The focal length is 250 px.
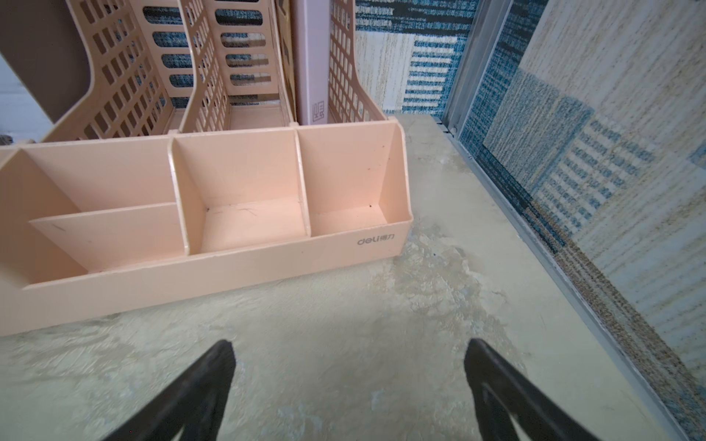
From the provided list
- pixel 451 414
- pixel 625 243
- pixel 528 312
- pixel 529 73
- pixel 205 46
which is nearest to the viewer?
pixel 451 414

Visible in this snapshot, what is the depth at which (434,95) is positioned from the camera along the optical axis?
45.4 centimetres

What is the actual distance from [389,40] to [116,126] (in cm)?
36.6

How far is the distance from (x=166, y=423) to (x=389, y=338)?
149 mm

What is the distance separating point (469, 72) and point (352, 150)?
0.338 meters

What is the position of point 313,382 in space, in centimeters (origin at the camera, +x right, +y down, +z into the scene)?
(-2.3, 10.0, 16.2)

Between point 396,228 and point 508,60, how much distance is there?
1.088 feet

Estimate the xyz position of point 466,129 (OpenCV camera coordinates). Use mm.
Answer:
(214, -149, 449)

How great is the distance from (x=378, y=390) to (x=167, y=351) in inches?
5.66

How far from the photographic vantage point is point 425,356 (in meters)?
0.178

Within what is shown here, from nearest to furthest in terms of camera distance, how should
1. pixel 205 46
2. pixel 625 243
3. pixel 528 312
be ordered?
pixel 528 312 < pixel 625 243 < pixel 205 46

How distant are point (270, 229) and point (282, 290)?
0.157ft

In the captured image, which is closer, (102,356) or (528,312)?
(102,356)

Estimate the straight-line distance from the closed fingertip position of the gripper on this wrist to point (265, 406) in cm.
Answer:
9.5

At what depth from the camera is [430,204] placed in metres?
0.287

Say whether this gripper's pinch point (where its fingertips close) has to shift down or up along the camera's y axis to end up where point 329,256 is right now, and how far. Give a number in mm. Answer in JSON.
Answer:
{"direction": "up", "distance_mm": 21}

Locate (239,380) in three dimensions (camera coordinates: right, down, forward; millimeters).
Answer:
(-71, 97, 160)

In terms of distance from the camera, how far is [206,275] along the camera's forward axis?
17.8 cm

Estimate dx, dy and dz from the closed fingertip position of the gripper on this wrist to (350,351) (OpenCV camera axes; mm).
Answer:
(1, 38, 81)

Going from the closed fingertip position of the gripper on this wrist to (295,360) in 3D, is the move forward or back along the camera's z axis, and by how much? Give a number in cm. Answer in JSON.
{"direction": "forward", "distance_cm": 7.5}

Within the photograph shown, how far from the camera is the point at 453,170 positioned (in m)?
0.338

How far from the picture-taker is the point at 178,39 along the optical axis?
0.330 meters

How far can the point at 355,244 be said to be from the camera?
7.95 inches

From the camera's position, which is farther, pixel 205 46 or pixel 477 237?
pixel 205 46

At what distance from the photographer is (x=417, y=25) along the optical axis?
0.381 metres

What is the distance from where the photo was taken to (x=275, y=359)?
6.67 inches

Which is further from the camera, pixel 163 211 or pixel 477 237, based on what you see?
pixel 477 237
